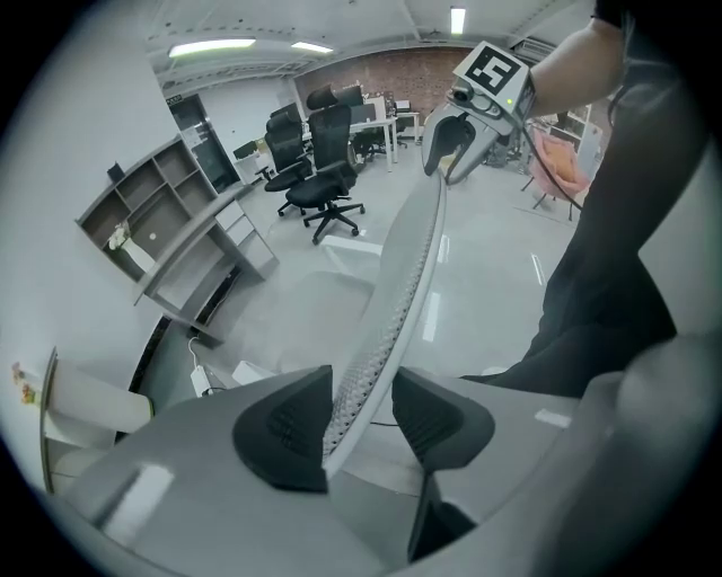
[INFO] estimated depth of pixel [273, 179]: 183 cm
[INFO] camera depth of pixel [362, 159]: 256 cm
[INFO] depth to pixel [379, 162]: 270 cm
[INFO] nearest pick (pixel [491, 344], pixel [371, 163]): Pixel [491, 344]
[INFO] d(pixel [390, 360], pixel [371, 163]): 349 cm
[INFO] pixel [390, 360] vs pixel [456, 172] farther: Pixel [456, 172]
